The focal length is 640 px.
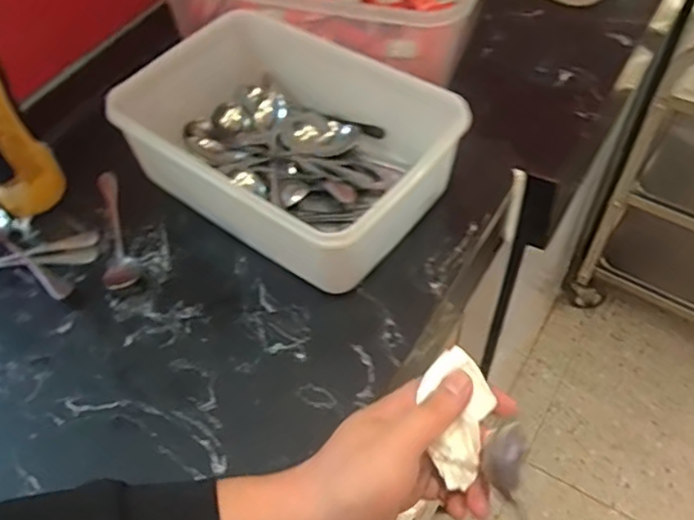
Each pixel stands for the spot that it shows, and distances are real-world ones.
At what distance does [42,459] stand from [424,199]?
14.82 inches

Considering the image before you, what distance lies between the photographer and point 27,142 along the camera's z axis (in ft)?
1.864

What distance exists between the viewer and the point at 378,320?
527 mm

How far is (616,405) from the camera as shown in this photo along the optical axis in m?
1.777

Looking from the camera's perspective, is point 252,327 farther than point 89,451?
Yes

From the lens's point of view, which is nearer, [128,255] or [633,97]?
[128,255]

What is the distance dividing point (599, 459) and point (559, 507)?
186 millimetres

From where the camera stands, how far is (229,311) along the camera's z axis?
54.1 cm

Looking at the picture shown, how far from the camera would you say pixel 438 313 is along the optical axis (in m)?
0.558

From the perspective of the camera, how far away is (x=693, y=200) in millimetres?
1685

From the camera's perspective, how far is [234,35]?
25.32 inches

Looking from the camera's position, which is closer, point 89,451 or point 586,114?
point 89,451

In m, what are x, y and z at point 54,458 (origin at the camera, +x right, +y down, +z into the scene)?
(-0.221, 0.150, 0.468)

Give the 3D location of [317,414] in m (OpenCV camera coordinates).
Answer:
(-0.022, 0.118, 0.485)

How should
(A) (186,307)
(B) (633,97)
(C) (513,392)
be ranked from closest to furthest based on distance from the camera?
1. (A) (186,307)
2. (B) (633,97)
3. (C) (513,392)

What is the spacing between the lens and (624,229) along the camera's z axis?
6.294 ft

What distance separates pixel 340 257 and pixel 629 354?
1.597m

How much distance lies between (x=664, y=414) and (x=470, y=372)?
156.3 cm

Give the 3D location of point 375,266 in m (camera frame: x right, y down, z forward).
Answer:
(0.024, 0.006, 0.554)

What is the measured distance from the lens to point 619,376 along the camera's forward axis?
182.7 centimetres

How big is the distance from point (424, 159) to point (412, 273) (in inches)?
4.09

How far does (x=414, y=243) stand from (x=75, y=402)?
0.314 m

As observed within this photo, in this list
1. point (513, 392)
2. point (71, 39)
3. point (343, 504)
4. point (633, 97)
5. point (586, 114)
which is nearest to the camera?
point (343, 504)
